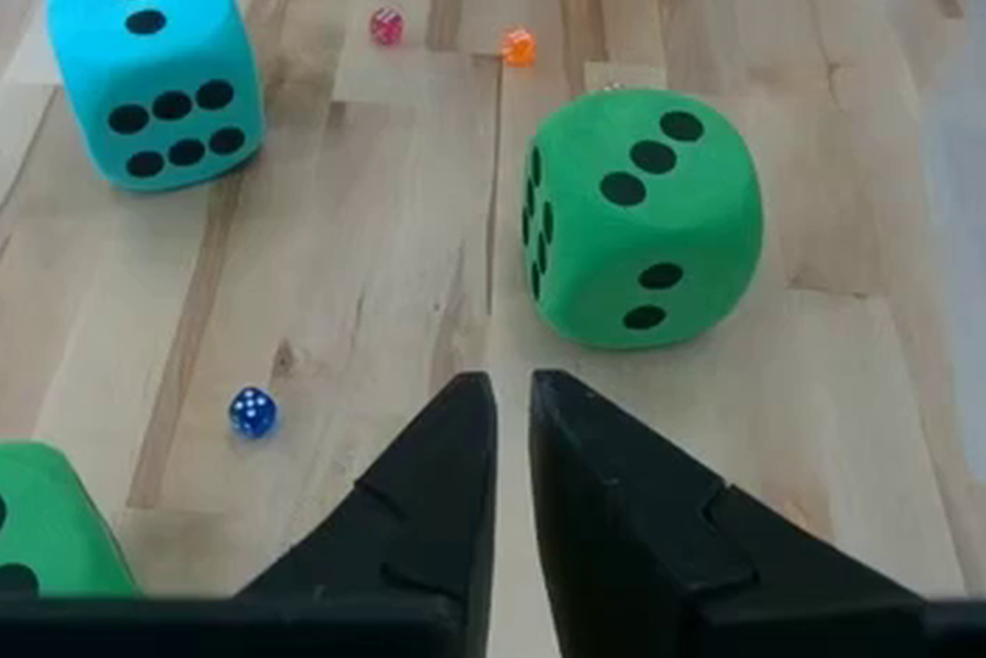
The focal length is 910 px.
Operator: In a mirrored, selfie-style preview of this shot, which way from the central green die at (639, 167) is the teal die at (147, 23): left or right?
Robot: right
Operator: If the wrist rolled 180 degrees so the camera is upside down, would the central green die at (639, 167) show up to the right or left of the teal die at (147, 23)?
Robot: left
